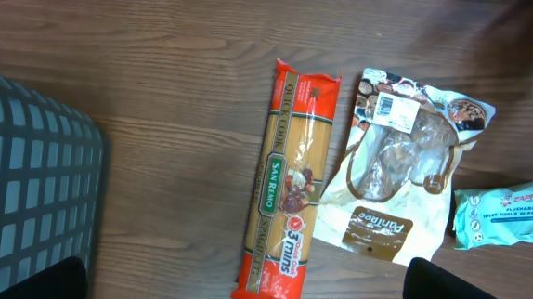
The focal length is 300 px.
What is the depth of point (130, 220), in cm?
43.0
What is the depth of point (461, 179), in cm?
38.5
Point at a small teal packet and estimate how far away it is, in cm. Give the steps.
Pixel: (496, 212)
Endpoints: (493, 190), (498, 244)
Size in the image = √((498 - 493)² + (244 - 190)²) = 54 px
True size ≈ 6.5 cm
Distance = focal length × true size / size in the image = 300 × 6.5 / 54 = 36.1 cm
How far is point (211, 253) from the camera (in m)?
0.419
